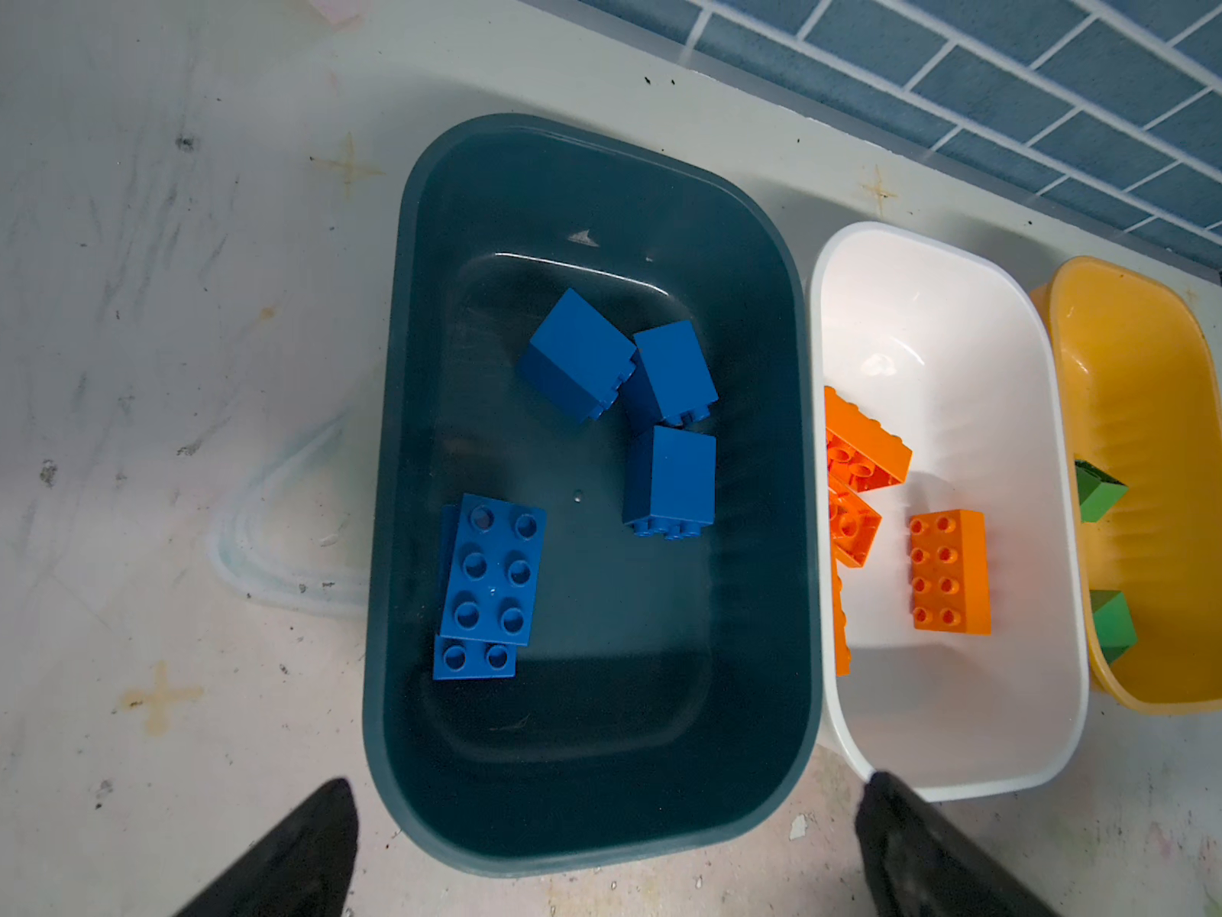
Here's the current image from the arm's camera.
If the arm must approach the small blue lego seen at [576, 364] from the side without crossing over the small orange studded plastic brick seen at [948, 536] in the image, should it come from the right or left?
left
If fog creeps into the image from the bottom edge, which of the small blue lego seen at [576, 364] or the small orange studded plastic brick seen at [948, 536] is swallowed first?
the small orange studded plastic brick
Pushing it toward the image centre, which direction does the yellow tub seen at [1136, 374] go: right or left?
left
